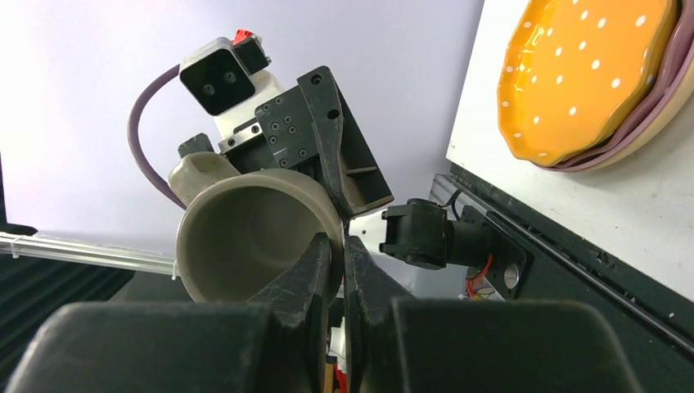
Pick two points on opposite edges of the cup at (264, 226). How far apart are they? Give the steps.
Actual size ≈ 6.3 cm
Opposite edges: (179, 227), (341, 226)
Size in the image = √((341 - 179)² + (227 - 226)²) = 162 px
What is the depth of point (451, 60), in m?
0.717
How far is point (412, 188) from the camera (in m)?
0.791
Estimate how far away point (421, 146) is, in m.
0.764
